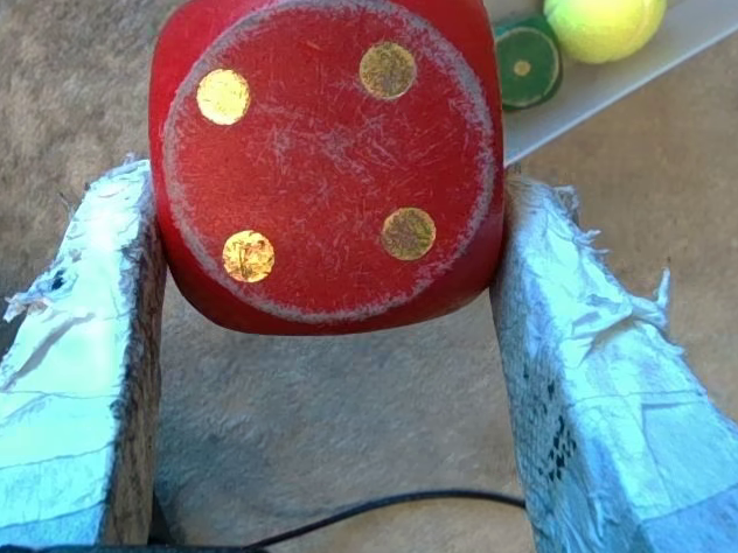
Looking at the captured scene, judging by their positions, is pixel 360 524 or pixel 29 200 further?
pixel 360 524

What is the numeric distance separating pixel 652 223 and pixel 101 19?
1.292 feet

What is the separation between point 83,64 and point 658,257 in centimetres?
41.2

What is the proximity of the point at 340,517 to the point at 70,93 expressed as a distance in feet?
1.225

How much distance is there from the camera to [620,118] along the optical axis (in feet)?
1.698

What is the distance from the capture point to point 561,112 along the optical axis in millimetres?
455

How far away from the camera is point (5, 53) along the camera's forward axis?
1.478 feet

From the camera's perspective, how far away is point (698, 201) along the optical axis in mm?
543

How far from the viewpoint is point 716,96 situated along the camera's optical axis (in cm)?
52.0

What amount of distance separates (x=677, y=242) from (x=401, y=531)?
298 mm

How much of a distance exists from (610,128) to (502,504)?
29.4 cm

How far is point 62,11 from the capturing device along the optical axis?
0.447 metres

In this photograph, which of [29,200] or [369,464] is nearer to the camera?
[29,200]

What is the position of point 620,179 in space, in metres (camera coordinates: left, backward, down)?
(-0.167, -0.531, -0.067)

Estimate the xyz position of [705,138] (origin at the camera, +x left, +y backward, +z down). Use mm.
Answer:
(-221, -529, -93)

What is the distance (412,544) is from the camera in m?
0.614

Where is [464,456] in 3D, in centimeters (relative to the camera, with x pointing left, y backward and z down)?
(-6.8, -58.9, 13.5)

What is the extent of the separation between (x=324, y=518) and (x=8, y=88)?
15.45 inches

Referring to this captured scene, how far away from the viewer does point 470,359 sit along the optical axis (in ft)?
1.844

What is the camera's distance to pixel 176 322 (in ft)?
1.718

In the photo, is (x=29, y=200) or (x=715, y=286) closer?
(x=29, y=200)
